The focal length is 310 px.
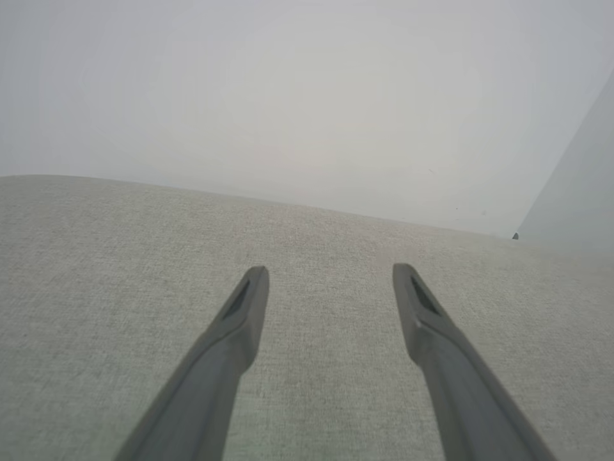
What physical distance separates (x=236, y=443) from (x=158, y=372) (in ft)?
0.185

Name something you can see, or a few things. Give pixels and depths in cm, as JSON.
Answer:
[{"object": "pale wall", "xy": [310, 95], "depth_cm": 48.4}]

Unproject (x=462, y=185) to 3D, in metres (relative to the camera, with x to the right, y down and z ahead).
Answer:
(0.290, -0.084, 0.561)

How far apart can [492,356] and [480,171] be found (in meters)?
0.446

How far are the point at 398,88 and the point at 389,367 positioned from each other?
0.434m

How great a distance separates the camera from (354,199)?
1.892 ft

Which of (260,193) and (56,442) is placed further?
(260,193)

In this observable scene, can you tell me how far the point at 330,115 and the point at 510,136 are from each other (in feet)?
1.048

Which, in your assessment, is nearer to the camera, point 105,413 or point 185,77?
point 105,413

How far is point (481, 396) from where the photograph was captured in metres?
0.056

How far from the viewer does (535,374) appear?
18.8 cm

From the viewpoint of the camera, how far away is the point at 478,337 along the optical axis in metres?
0.207

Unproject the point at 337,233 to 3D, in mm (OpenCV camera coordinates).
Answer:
(28, 3, 293)

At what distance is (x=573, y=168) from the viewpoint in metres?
0.536

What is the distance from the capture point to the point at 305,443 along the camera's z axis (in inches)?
5.89

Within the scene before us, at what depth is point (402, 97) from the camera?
483 millimetres

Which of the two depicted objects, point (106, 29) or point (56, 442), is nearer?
point (56, 442)

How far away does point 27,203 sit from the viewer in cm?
29.1
